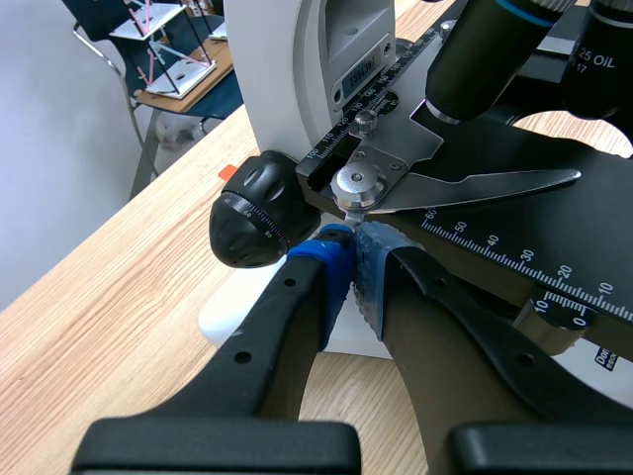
How far is point 577,174 away from point 614,218? (in m) Number only. 0.017
How much farther from the camera is point 97,286 than point 577,174? (in m) Number only. 0.253
Checking: how far is point 164,43 from my camera right now? (in m) Number only. 1.098
Less than 0.06 m between the lens and the objective located at 484,59? Nope.
What's the distance from my viewpoint to point 614,218? (in m) Number only. 0.108
Work out how far point 478,160 is from the camera's viewpoint. (in m) Number only. 0.127
